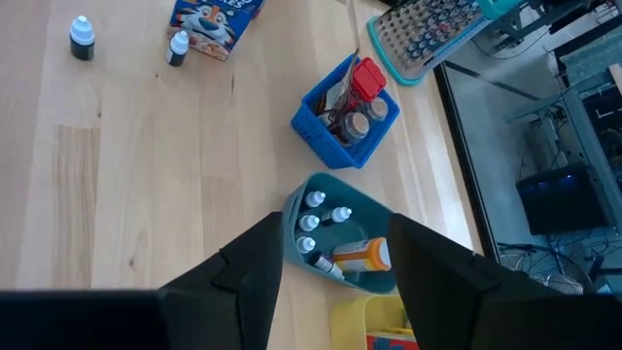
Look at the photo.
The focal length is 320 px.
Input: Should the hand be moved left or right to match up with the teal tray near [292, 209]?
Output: left
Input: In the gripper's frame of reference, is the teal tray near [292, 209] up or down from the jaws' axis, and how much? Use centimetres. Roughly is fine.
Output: down by 10 cm
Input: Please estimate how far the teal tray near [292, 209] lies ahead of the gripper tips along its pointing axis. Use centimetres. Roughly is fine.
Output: approx. 22 cm
